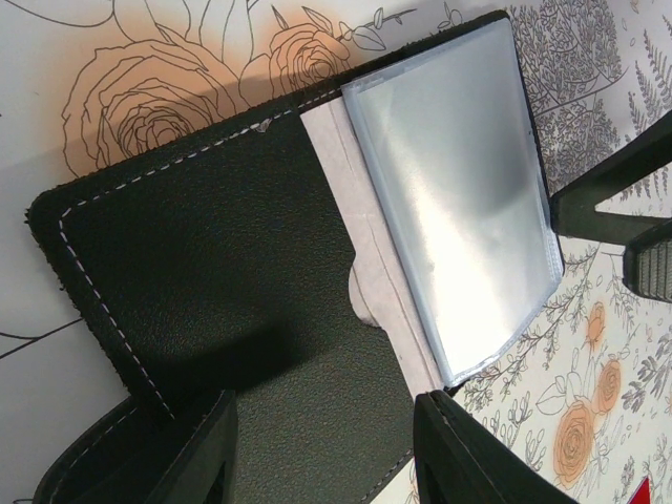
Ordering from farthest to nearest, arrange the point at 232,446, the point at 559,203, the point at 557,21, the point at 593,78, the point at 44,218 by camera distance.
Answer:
1. the point at 593,78
2. the point at 557,21
3. the point at 559,203
4. the point at 232,446
5. the point at 44,218

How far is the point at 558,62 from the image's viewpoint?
0.186 meters

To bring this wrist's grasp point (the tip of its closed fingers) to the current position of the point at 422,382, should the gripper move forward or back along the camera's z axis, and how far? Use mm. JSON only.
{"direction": "forward", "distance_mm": 39}

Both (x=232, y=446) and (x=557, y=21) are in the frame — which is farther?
(x=557, y=21)

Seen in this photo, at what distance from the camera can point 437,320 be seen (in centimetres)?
13.4

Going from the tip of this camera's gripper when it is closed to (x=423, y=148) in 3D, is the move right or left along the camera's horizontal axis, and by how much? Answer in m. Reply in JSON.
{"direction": "right", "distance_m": 0.025}

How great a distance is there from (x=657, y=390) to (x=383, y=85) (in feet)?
0.910

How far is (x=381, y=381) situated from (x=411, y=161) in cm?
6.0

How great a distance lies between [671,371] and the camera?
0.968 ft

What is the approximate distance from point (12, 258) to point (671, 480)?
391 mm

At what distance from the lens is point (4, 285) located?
0.075 metres

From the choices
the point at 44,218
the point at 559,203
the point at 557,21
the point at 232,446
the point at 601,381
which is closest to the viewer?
the point at 44,218

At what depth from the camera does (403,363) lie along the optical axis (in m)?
0.129

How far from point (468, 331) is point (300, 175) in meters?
0.074

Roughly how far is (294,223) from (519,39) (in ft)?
0.404

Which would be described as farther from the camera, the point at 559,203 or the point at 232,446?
the point at 559,203

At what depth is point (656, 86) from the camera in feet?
0.833

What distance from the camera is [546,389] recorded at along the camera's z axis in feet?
0.641

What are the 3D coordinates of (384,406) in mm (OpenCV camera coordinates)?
(13, 42, 125)

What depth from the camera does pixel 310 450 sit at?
0.363 feet

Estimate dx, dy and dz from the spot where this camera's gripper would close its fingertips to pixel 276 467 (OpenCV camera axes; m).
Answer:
(-0.012, 0.016, 0.010)

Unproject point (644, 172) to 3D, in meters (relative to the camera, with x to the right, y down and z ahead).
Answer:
(0.104, -0.027, 0.157)

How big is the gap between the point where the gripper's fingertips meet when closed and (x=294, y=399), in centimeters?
1.4

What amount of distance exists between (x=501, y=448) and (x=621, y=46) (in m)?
0.230

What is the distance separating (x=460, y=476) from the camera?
7.0 cm

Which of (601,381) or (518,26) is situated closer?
(518,26)

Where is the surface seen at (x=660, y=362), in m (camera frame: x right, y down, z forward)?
(0.197, 0.067, 0.281)
